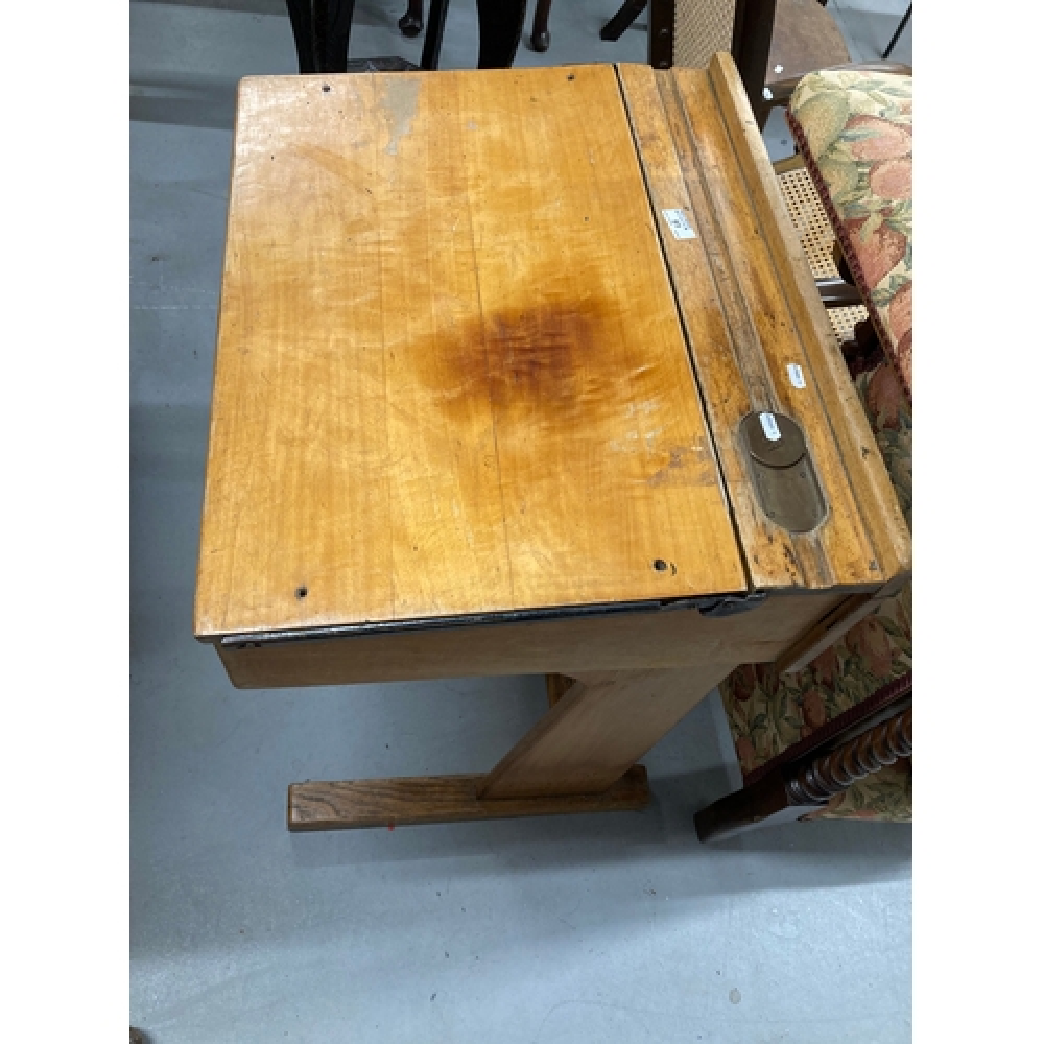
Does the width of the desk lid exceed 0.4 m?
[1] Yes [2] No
1
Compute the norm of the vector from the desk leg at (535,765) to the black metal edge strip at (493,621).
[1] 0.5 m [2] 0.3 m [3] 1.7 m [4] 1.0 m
1
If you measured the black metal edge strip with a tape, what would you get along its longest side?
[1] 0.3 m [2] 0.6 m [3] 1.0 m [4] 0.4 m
4
